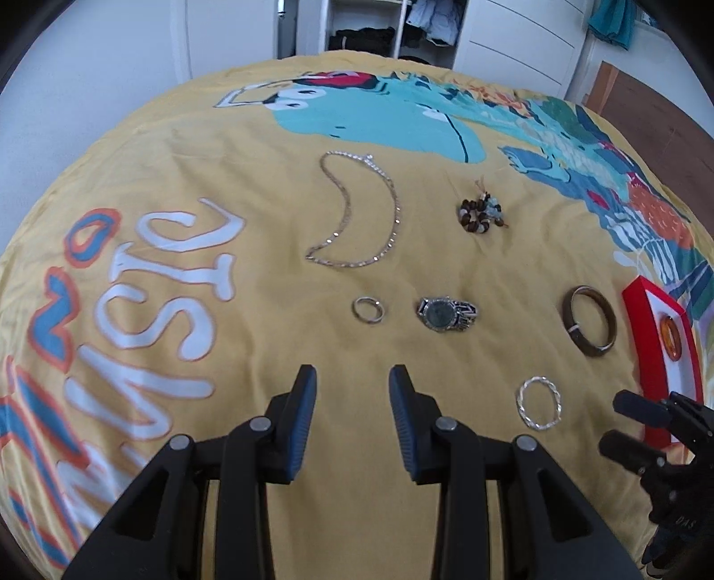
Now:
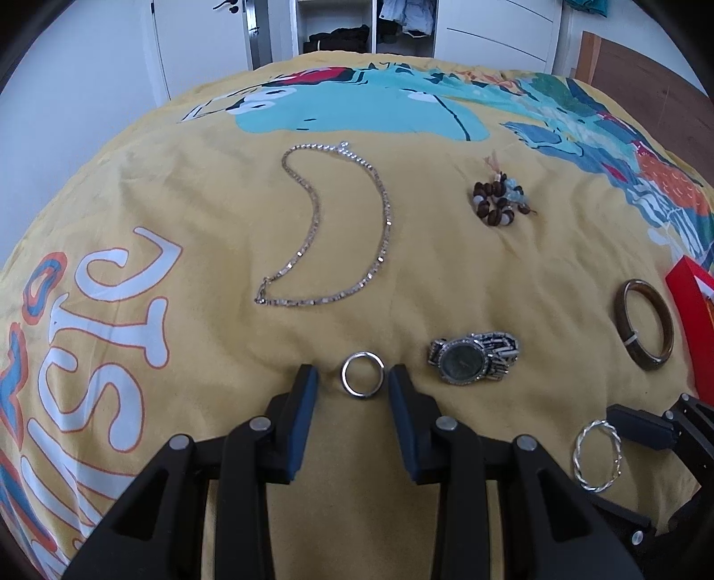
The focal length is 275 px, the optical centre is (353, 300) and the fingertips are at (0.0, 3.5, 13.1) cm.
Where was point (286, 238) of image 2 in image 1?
[325, 222]
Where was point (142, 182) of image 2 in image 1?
[195, 160]
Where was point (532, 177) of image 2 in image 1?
[512, 198]
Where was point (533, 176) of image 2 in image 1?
[513, 197]
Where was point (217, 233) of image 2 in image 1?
[270, 212]
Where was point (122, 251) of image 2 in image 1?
[188, 215]
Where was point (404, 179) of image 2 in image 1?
[411, 190]
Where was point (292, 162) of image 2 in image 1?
[328, 165]
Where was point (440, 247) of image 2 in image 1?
[430, 242]
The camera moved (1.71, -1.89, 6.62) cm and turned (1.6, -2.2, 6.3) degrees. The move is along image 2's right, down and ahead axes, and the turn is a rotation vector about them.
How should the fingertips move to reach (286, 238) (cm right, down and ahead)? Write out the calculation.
In image 1: (325, 222)
Lens distortion: small
Corrected for the turn = (325, 222) rotated by (-1.6, 2.2, -6.3) degrees = (328, 233)
Disparity in x = 328 - 286 = 42 px
Pixels from centre = 328 - 353 = -25 px
Depth = (focal length * move right - pixels from centre * move ahead) / disparity = (275 * 1.71 - (-25) * 6.62) / 42 = (470.25 - (-165.5)) / 42 = 635.75 / 42 = 15.1 cm
Right of the camera ~ -3.8 cm
Down from the camera ~ -3.6 cm
Offset = (right, down, depth) - fingertips = (-3.8, -3.6, 15.1) - (0.0, 3.5, 13.1) = (-3.8, -7.1, 2.0) cm
Between the fingers? no
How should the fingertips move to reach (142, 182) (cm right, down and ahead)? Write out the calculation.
In image 1: (195, 160)
Lens distortion: too large to triangulate
Depth ~ 18.9 cm
Right of the camera ~ -20.6 cm
Down from the camera ~ -11.6 cm
Offset = (right, down, depth) - fingertips = (-20.6, -11.6, 18.9) - (0.0, 3.5, 13.1) = (-20.6, -15.1, 5.8) cm
Between the fingers? no
